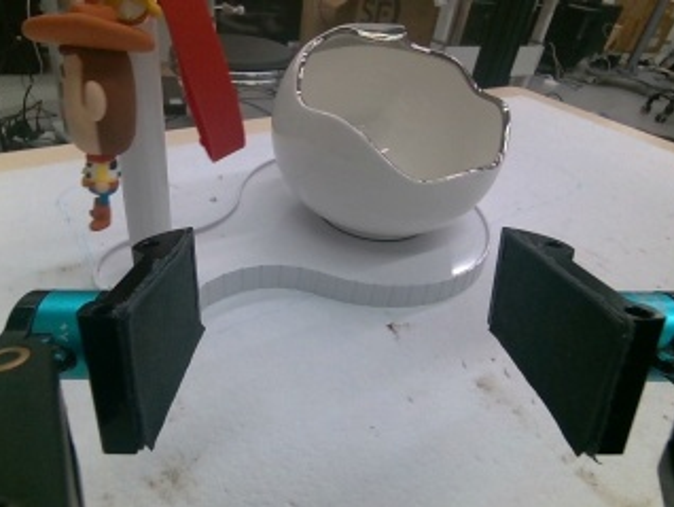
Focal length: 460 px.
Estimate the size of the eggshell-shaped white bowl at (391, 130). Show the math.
Physical size ~ 12.5 cm
Edges: (285, 75), (483, 196)
Apparent size = sqrt((483 - 285)**2 + (196 - 75)**2) = 232 px
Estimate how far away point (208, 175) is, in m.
0.350
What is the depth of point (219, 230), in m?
0.274
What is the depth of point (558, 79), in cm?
350.2
